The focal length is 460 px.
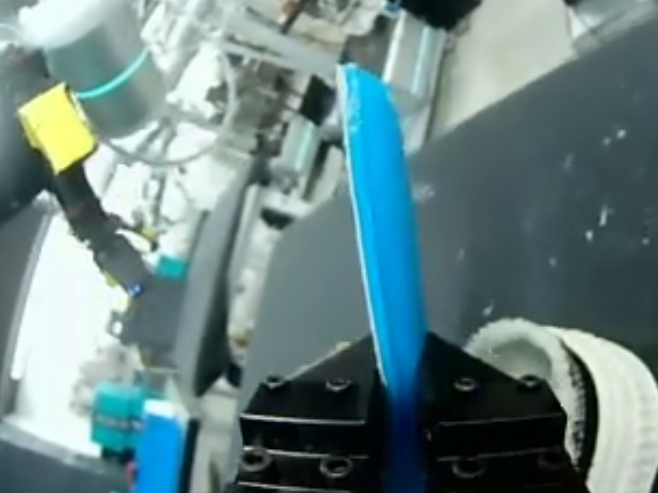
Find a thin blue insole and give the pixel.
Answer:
(384,230)

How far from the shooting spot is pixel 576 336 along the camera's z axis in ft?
0.458

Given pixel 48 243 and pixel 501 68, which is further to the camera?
pixel 48 243

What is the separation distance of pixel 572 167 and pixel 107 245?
259 millimetres

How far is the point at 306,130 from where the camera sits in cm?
327.2

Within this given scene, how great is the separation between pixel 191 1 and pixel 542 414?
77.40 inches

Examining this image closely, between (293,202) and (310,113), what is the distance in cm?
120.5

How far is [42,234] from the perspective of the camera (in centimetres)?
498.4

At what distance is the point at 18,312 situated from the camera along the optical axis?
15.442ft

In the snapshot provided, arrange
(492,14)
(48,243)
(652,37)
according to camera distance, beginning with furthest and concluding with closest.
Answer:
1. (48,243)
2. (492,14)
3. (652,37)

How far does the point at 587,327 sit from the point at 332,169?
289.8 centimetres

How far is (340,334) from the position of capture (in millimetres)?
374

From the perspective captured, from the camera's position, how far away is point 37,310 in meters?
4.984

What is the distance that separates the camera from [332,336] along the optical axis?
15.30 inches

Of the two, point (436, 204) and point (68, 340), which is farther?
point (68, 340)

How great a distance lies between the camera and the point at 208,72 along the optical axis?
371.4cm

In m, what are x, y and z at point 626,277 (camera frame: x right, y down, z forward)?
(0.112, 0.016, 0.149)

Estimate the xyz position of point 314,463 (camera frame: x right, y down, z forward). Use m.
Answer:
(-0.004, 0.040, 0.077)
